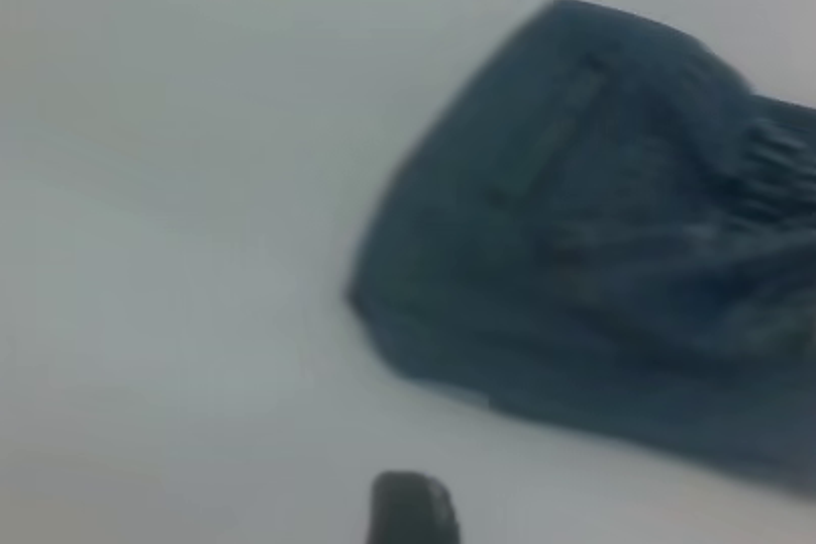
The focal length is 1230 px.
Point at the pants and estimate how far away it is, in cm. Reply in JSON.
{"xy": [639, 259], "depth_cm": 56.5}
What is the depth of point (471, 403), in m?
0.62
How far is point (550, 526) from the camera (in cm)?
59.0
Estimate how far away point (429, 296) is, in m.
0.64
